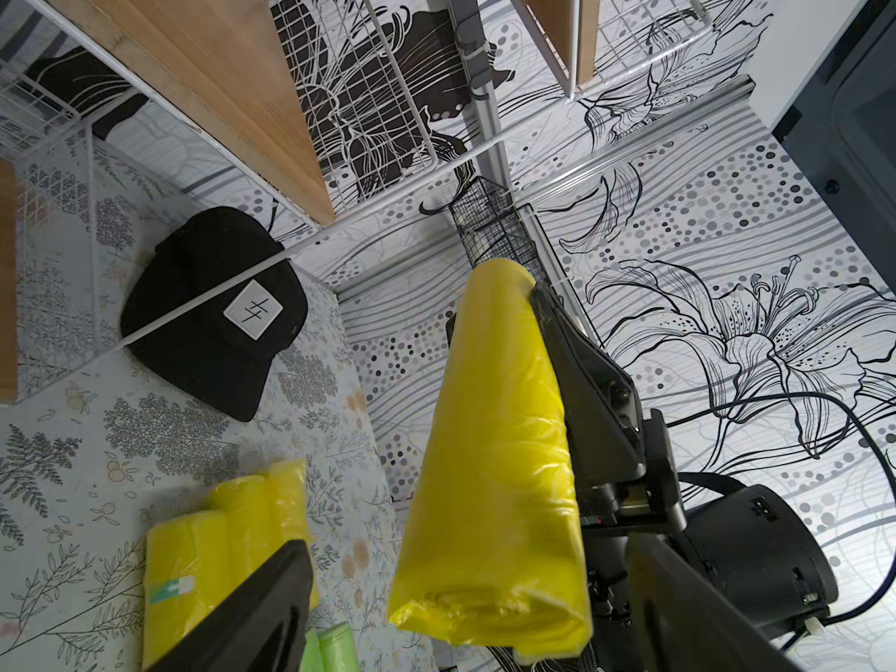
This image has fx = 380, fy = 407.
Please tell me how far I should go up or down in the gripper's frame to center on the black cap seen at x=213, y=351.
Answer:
10.4 centimeters down
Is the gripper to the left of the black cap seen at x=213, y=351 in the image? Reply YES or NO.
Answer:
NO
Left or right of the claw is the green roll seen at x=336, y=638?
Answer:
left
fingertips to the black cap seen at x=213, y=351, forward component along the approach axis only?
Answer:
28.9 centimeters
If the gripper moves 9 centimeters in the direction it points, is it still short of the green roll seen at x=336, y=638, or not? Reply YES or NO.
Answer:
YES
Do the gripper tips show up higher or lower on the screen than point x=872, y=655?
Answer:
higher
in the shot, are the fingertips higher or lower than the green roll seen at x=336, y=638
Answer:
higher
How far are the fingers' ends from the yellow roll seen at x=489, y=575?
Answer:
1.0 centimeters
